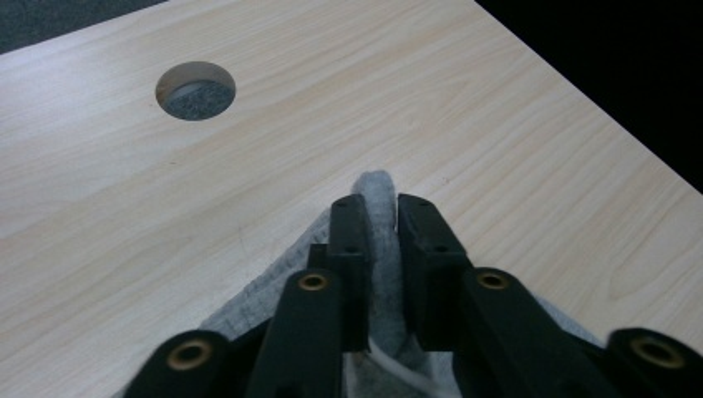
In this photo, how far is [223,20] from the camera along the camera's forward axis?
0.268 metres

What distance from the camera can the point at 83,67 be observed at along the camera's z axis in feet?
0.757

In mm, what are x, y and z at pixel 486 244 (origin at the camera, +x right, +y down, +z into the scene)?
(85, 29, 227)

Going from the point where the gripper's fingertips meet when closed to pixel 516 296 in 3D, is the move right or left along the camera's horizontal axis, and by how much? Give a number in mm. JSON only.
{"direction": "right", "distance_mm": 20}

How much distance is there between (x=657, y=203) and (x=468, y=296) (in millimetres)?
287

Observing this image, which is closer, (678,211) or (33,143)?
(33,143)

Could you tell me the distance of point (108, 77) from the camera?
0.231 metres

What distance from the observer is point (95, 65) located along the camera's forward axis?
23.3 centimetres

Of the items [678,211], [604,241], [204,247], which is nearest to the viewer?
[204,247]

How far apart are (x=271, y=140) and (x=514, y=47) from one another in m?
0.231

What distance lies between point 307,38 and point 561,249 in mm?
235

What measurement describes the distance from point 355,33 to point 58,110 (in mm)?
209

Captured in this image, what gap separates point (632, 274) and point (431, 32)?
23.4 cm

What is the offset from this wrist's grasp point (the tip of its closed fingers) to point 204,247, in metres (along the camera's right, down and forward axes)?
(-0.090, 0.019, 0.083)

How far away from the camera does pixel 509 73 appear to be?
0.298 meters

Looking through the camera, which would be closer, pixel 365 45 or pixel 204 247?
pixel 204 247

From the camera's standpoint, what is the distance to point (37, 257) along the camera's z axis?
18.0cm

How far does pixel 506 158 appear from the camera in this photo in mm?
259

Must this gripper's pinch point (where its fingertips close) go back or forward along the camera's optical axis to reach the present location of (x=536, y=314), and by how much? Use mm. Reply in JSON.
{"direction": "back", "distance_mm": 54}

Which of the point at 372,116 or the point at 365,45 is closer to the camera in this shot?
the point at 372,116

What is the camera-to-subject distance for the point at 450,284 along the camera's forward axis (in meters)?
0.075

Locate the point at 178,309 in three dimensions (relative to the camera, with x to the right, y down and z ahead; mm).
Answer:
(-88, 56, 181)

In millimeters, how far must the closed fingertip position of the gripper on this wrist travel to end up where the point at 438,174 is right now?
141

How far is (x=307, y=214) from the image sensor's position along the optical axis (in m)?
0.215

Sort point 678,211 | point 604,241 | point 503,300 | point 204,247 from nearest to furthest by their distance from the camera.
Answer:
1. point 503,300
2. point 204,247
3. point 604,241
4. point 678,211

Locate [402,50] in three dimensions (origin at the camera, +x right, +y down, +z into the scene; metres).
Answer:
(0.040, -0.119, 0.287)

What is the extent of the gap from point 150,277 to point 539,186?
25.2 cm
